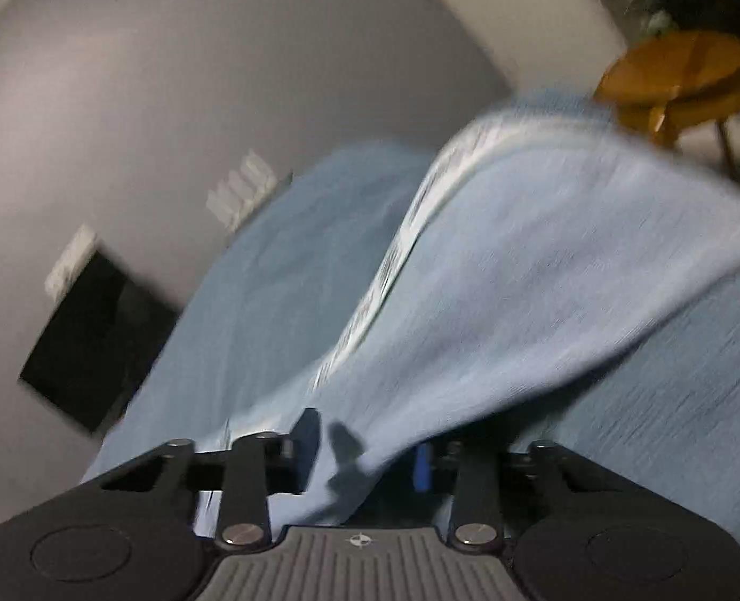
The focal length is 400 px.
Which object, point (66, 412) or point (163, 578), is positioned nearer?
point (163, 578)

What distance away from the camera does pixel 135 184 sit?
154.9 cm

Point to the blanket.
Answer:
[703, 405]

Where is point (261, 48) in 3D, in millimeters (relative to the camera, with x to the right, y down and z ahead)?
(-525, -1239, 1615)

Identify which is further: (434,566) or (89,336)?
(89,336)

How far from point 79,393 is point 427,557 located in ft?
6.556

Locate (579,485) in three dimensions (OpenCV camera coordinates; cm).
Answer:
(4.4, 3.8, 6.9)

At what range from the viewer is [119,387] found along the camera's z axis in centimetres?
155.2

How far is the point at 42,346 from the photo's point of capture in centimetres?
136.2

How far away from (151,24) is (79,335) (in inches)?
60.29

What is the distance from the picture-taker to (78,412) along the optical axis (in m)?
1.464

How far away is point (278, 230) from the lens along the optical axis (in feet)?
2.175

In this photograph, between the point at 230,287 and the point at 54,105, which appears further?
the point at 54,105

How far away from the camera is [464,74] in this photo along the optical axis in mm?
2020

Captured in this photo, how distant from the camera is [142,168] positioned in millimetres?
1546

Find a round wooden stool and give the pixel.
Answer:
[678, 74]

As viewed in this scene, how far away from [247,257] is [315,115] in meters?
1.346

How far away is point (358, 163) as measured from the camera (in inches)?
24.42

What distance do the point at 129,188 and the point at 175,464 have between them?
189.0cm
